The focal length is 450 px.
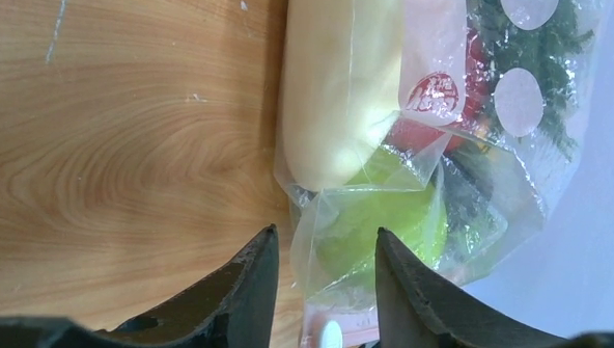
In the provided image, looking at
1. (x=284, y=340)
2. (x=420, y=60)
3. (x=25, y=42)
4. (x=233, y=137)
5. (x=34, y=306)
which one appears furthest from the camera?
(x=284, y=340)

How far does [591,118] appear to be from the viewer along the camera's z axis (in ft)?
2.33

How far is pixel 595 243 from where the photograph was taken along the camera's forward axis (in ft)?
2.32

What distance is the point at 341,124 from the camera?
0.544 feet

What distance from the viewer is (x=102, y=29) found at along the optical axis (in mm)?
132

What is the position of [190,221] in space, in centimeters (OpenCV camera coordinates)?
(-4.7, 1.9, 18.4)

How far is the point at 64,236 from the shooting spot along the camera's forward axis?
14.1cm

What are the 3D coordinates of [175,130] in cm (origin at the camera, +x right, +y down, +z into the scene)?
(-4.7, -1.6, 16.4)

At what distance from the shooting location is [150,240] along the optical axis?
170mm

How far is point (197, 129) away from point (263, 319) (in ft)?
0.29

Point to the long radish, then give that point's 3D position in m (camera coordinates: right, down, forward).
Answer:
(339, 56), at (0.012, -0.041, 0.158)

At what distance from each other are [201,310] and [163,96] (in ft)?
0.31

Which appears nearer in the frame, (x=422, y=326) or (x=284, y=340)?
(x=422, y=326)

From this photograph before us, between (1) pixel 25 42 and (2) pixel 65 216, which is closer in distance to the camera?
(1) pixel 25 42

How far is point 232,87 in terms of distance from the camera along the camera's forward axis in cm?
18.3

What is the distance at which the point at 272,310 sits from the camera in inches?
5.02

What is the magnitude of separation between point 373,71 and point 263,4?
0.06m

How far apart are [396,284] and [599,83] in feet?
2.54
